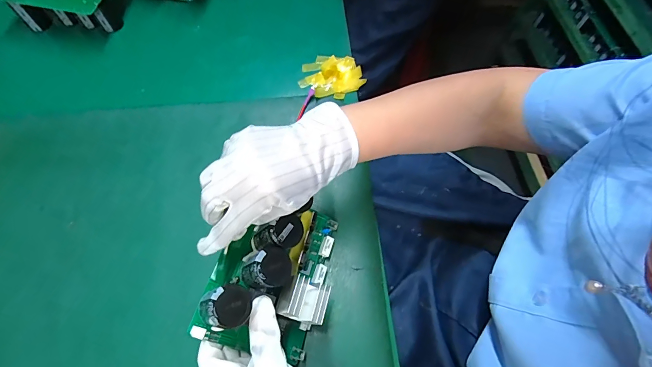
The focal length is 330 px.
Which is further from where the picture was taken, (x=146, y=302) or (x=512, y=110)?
(x=146, y=302)

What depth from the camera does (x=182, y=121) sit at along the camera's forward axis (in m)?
0.442

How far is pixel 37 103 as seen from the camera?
20.41 inches

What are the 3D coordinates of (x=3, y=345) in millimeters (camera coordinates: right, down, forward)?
(-323, 162, 330)

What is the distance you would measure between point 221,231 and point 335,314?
15.3 cm

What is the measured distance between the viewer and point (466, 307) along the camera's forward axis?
40.7 centimetres

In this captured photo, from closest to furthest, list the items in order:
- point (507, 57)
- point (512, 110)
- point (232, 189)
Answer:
point (232, 189), point (512, 110), point (507, 57)

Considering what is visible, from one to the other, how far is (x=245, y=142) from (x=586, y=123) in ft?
0.929

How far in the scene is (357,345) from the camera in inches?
13.18

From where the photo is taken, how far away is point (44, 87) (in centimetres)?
52.7

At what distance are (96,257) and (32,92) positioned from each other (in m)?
0.347

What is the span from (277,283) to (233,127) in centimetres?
23.1

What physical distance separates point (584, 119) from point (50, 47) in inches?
28.74

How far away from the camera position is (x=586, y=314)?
246 mm

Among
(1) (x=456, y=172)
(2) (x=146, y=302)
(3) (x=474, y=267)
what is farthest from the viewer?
(1) (x=456, y=172)

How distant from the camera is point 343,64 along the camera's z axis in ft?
1.643

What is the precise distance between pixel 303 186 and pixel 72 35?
1.753 ft

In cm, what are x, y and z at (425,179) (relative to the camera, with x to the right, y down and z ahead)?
(18.0, -0.8, 59.4)

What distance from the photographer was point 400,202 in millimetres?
475

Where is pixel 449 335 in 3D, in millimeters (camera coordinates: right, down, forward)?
(150, 183, 398)

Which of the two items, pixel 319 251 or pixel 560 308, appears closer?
pixel 560 308

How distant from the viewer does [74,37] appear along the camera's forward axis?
0.539 m

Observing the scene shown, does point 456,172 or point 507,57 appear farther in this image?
point 507,57
